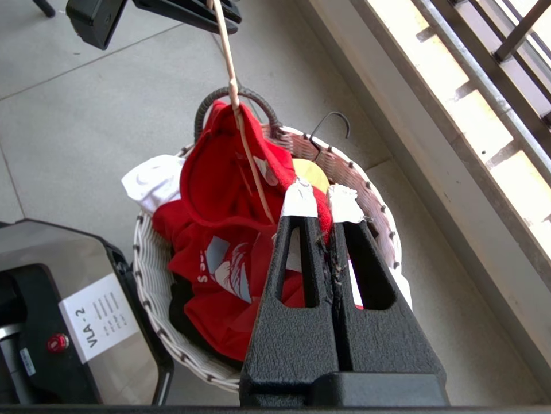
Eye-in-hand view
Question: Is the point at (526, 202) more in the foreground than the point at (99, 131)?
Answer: yep

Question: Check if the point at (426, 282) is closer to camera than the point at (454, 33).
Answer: nope

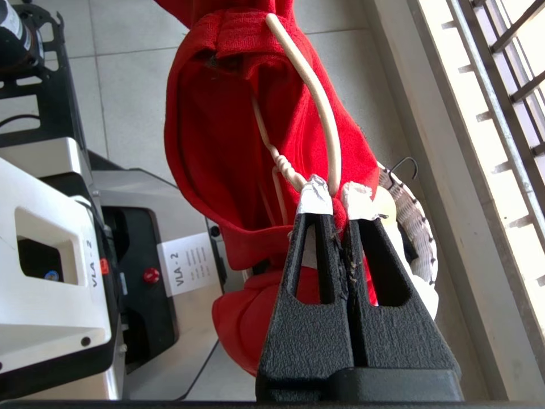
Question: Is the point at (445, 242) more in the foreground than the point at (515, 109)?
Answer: nope

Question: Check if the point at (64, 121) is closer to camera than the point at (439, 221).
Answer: yep

